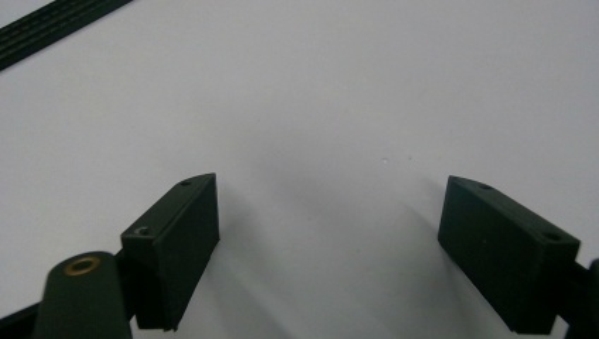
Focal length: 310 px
Query: closer one? point (x=341, y=293) / point (x=579, y=98)
Result: point (x=341, y=293)
Query: How far into the scene is point (x=455, y=242), counting from the camera?
Result: approximately 0.089 meters
Query: Which is nearer to us in this shot, point (x=447, y=288) or point (x=187, y=288)?
Result: point (x=187, y=288)
Query: Let me know whether point (x=383, y=201) is farther from the camera than 0.05 meters. Reply YES or NO.
Result: YES
Query: At what distance from the camera does point (x=64, y=92) appear?
Result: approximately 0.134 meters
